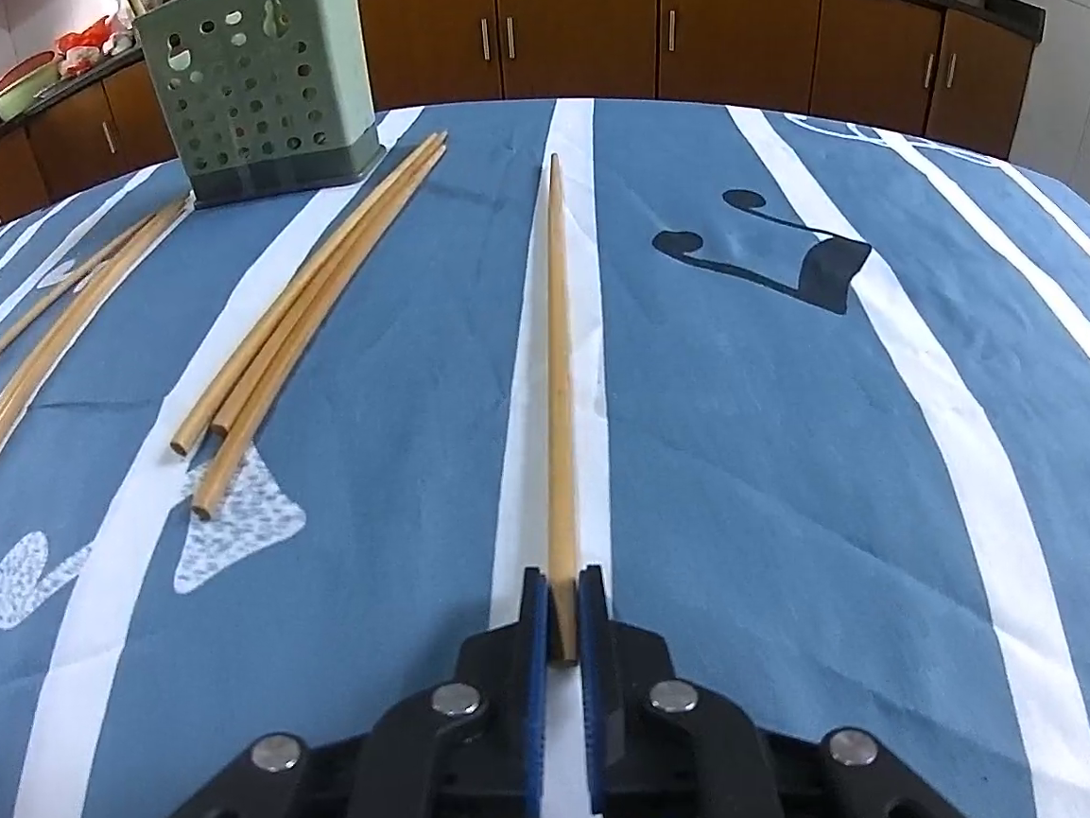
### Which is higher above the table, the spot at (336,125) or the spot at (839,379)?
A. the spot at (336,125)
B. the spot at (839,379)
A

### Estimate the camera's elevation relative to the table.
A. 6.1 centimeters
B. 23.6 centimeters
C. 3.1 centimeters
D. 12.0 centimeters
D

